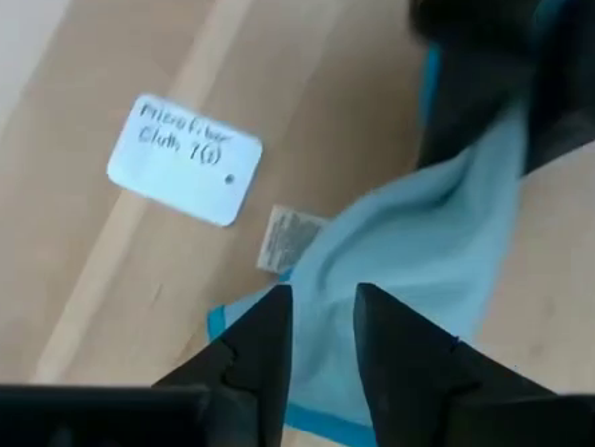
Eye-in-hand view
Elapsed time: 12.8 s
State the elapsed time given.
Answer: 12.8 seconds
How far from the camera would you say the point at (44, 240) is? Give it in cm. A rough figure will do. Leave out the unit.
Answer: 15
Less than 9 centimetres from the camera: is that where the point at (556, 301) is? True or false?
Answer: false
Which of the point at (471, 6) and the light blue towel at pixel (413, 261) is at the front, depth-wise?
Answer: point at (471, 6)
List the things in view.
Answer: A light blue cloth with a small tag, a white handwritten label, black gripper parts and a wooden surface are in view.
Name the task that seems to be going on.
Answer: Handling a microfiber cloth
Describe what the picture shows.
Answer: Black grippers are at a light blue cloth on a light wooden surface, beside a white card with handwriting that labels it as microfiber cloth.
